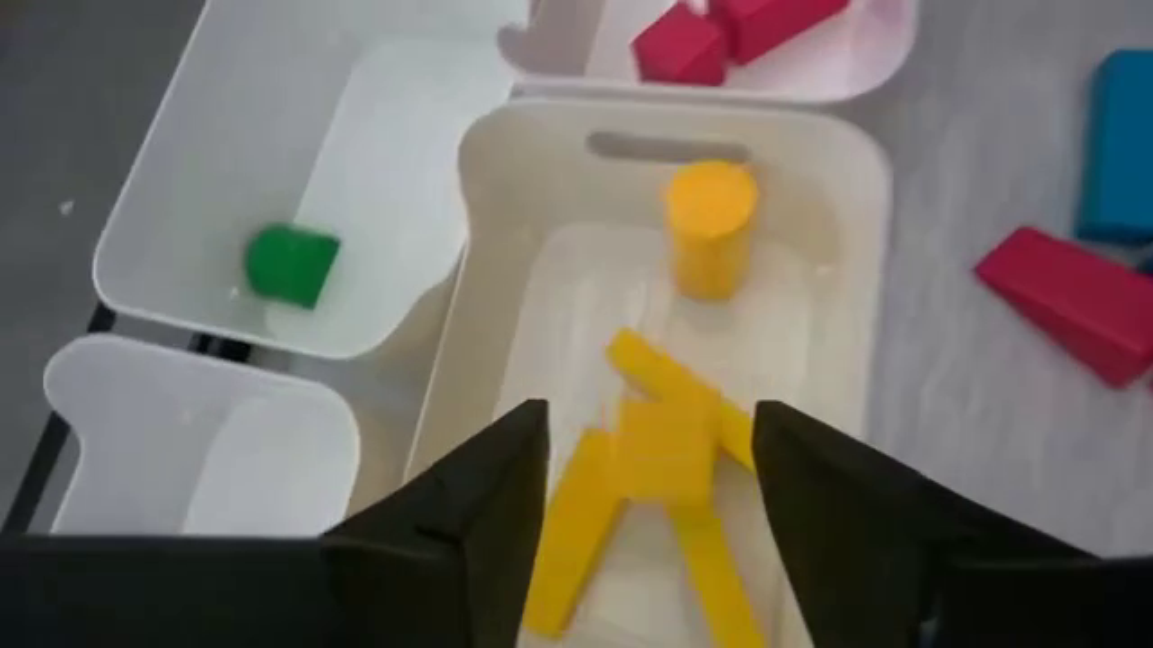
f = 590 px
For my lab report, what is the width of the yellow cube near (662, 459)?
=> approximately 36 mm
